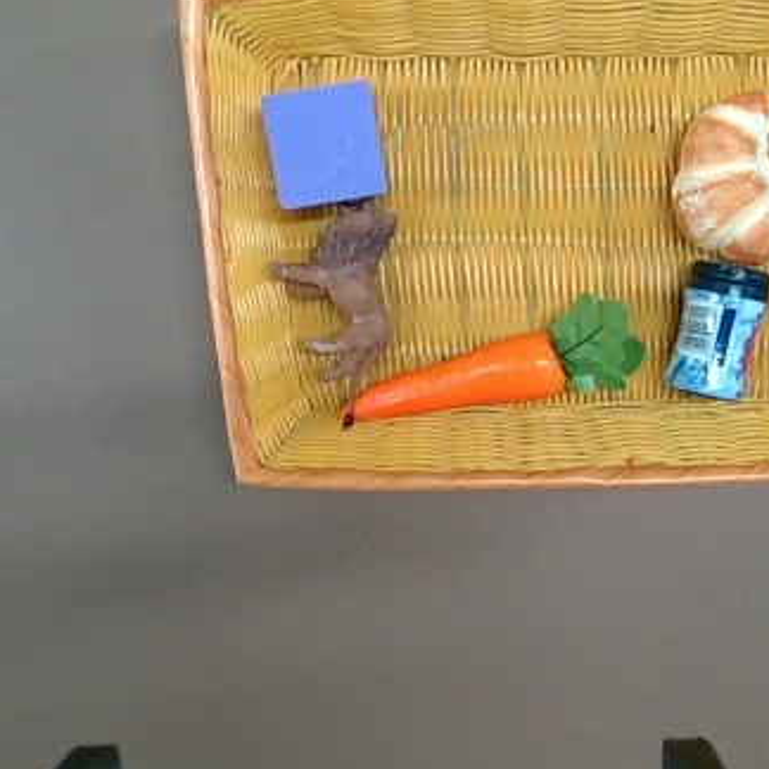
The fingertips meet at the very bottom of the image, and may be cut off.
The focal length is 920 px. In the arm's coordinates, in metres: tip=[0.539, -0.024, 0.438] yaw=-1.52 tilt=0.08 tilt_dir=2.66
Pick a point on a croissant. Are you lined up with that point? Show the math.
Croissant: pixel (732, 205)
Where the gripper would land: (459, 397)
Error right in the image ≈ 0.156 m
Error up in the image ≈ 0.112 m
Image right, in the arm's axes = (cos(yaw), sin(yaw)) = (cos(-1.52), sin(-1.52)) = (0.051, -0.999)
Image up, in the arm's axes = (-sin(yaw), cos(yaw)) = (0.999, 0.051)
Move = error right × image right + error up × image up = 0.156 × (0.051, -0.999) + 0.112 × (0.999, 0.051) = (0.120, -0.150) m
New position = tip + move = (0.539, -0.024) + (0.120, -0.150) = (0.659, -0.174) m
Length of the move = √(0.120² + (-0.150)²) = 0.192 m
Lined up (within 0.02 m)? 0.192 ≥ 0.02, so no
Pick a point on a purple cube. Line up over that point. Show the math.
Purple cube: pixel (321, 131)
Where the gripper would land: (459, 397)
Error right in the image ≈ -0.072 m
Error up in the image ≈ 0.152 m
Image right, in the arm's axes = (cos(yaw), sin(yaw)) = (cos(-1.52), sin(-1.52)) = (0.051, -0.999)
Image up, in the arm's axes = (-sin(yaw), cos(yaw)) = (0.999, 0.051)
Move = error right × image right + error up × image up = -0.072 × (0.051, -0.999) + 0.152 × (0.999, 0.051) = (0.148, 0.080) m
New position = tip + move = (0.539, -0.024) + (0.148, 0.080) = (0.687, 0.056) m
Length of the move = √(0.148² + 0.080²) = 0.168 m
Lined up already (within 0.02 m)? 0.168 ≥ 0.02, so no
